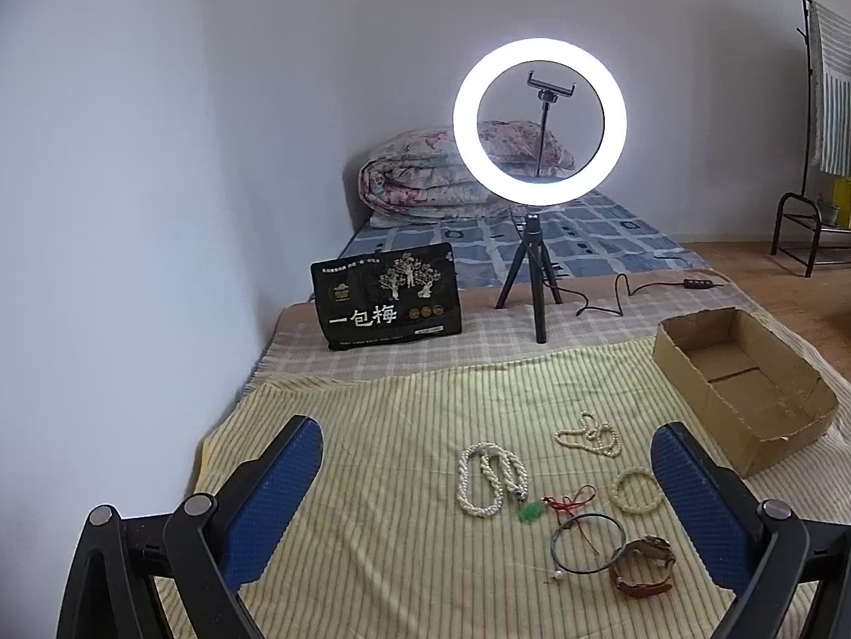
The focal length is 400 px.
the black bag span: 23.0 centimeters.
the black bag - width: 14.4 centimeters.
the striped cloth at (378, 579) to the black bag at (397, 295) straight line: 43.0 centimeters.
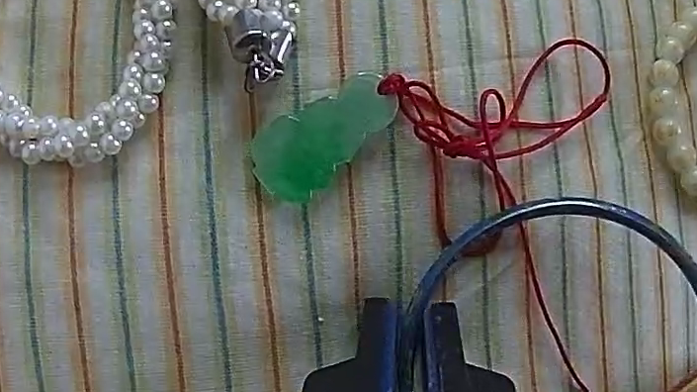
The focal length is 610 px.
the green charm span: 2.9 centimeters.
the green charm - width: 1.4 centimeters.
